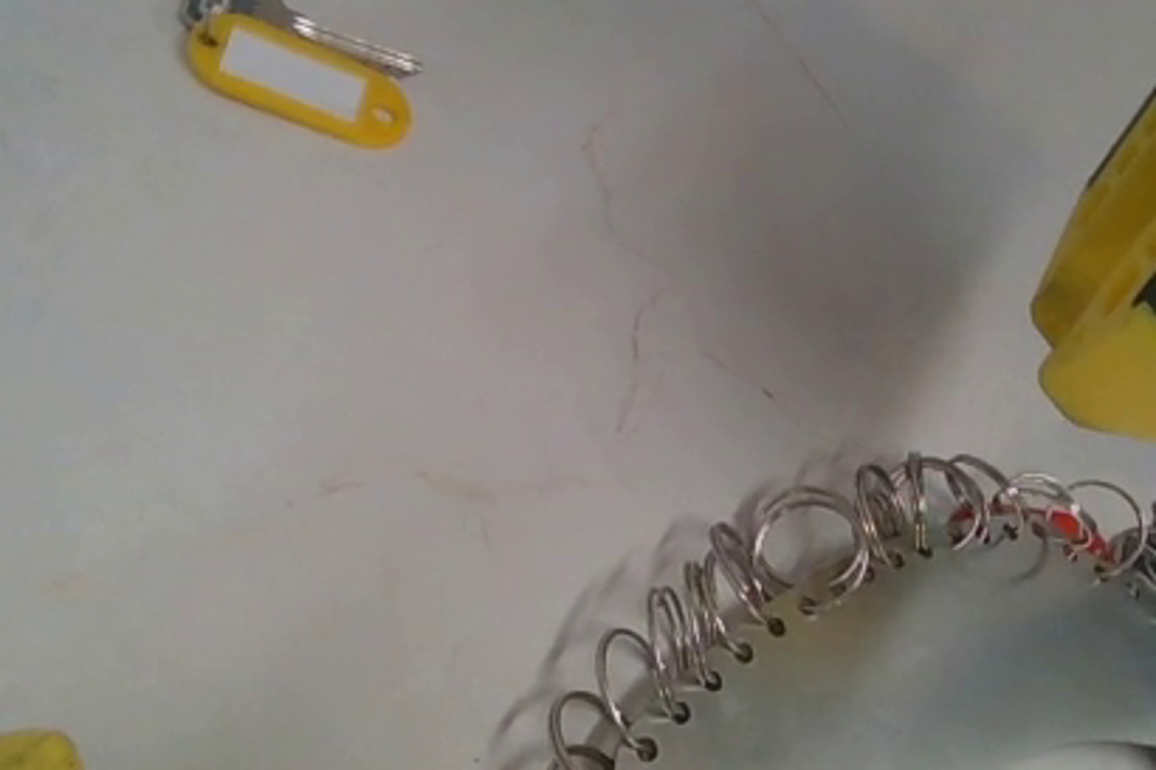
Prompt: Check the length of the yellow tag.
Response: The true length of the yellow tag, not its pixel size, is 49 millimetres.

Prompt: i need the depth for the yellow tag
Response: The picture puts the yellow tag at a depth of 238 millimetres.

